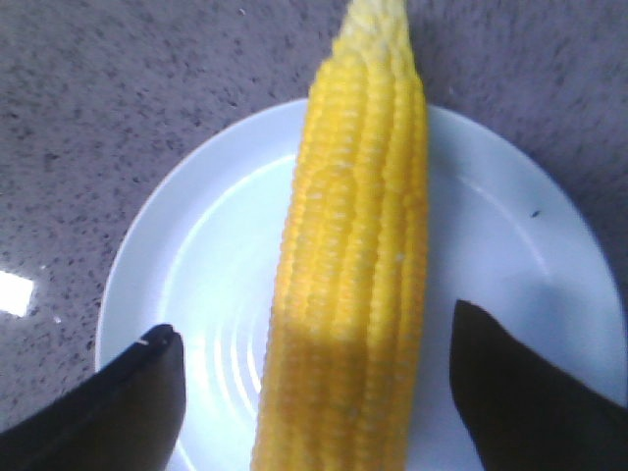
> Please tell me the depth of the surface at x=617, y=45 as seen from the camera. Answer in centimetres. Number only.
17.7
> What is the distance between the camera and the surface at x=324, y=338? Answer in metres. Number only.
0.133
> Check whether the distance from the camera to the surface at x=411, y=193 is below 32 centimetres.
yes
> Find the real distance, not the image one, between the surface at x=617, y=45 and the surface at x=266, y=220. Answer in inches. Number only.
5.7
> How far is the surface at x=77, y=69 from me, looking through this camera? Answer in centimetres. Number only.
23.5
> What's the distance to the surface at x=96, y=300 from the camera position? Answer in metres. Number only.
0.213
